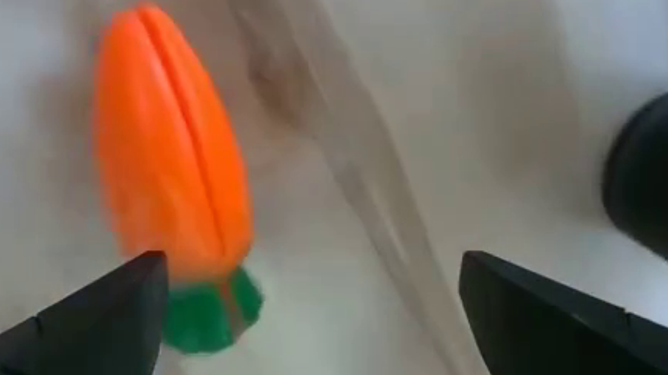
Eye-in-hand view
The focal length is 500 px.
camera range to the orange carrot seen at (x=174, y=174) = 0.12 meters.
depth of the surface at (x=567, y=149) = 0.21 meters.
the surface at (x=292, y=277) to the surface at (x=111, y=283) depth separation = 0.10 meters.
the surface at (x=284, y=305) vs the surface at (x=62, y=174) farther = The surface at (x=284, y=305).
3D distance between the orange carrot seen at (x=174, y=174) and the surface at (x=284, y=305) = 0.08 meters.
